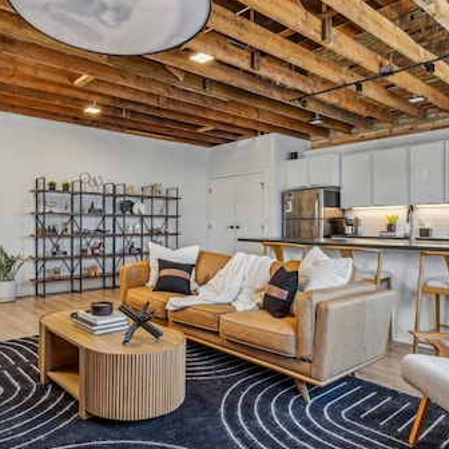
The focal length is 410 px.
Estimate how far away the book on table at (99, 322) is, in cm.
258.4
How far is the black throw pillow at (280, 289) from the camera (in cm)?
305.6
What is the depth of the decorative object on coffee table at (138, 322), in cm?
248.8
